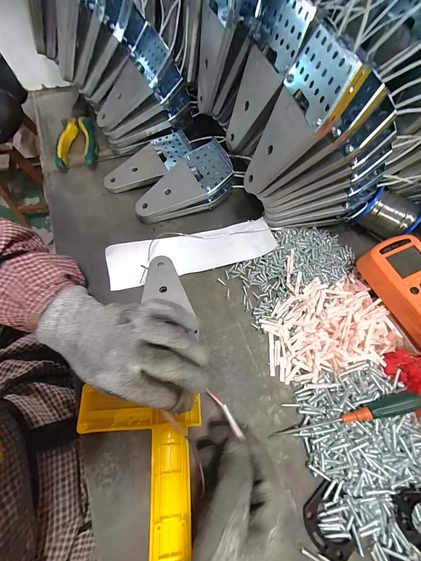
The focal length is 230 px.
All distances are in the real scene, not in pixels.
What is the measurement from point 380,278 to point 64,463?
1.560 ft

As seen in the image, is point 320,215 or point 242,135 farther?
point 320,215

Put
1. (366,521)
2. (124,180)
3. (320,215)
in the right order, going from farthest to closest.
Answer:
1. (124,180)
2. (320,215)
3. (366,521)

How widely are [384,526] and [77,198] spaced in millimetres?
518

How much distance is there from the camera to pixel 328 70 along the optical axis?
0.172 metres

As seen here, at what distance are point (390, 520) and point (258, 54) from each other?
463 mm

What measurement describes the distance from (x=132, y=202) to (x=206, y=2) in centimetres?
23.3

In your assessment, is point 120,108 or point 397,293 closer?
point 397,293

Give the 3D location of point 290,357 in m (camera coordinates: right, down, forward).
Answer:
(0.094, 0.090, 0.271)

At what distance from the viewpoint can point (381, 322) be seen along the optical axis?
10.28 inches

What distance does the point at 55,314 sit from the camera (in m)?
0.223

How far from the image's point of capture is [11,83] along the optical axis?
86.0 cm

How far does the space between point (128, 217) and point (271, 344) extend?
26.0cm

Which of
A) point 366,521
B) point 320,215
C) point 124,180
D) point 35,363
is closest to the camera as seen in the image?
point 366,521

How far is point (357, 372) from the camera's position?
0.826 feet

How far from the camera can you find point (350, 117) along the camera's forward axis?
19.3 centimetres

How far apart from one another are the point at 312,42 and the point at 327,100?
0.052m

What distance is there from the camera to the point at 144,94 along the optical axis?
0.313 meters

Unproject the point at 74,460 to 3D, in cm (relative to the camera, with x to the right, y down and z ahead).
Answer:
(-19.6, 26.0, 33.4)

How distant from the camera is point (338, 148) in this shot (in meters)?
0.215

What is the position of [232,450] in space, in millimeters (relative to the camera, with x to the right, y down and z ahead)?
(17, 136, 185)

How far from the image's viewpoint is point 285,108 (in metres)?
0.211

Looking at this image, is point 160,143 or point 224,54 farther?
point 160,143
